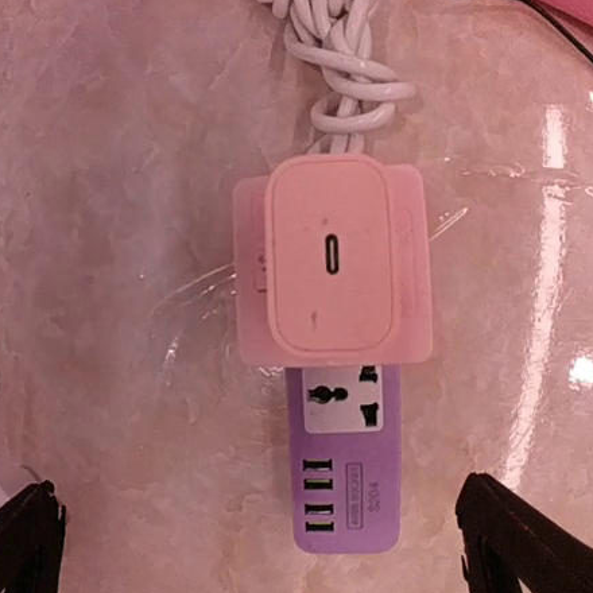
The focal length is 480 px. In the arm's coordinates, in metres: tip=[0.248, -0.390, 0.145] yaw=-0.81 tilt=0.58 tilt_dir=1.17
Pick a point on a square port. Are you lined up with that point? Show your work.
Square port: pixel (311, 484)
Going straight down, the gripper lands at: (318, 410)
Error right in the picture: about -0.003 m
Error up in the picture: about -0.035 m
Picture right, in the arm's axes = (cos(yaw), sin(yaw)) = (cos(-0.81), sin(-0.81)) = (0.689, -0.724)
Picture up, in the arm's axes = (-sin(yaw), cos(yaw)) = (0.724, 0.689)
Move = error right * picture right + error up * picture up = -0.003 * (0.689, -0.724) + (-0.035) * (0.724, 0.689) = (-0.027, -0.022) m
New position = tip + move = (0.248, -0.390) + (-0.027, -0.022) = (0.221, -0.412) m
Distance to move = sqrt((-0.027)^2 + (-0.022)^2) = 0.035 m
Lined up (within 0.02 m)? 0.035 >= 0.02, so no
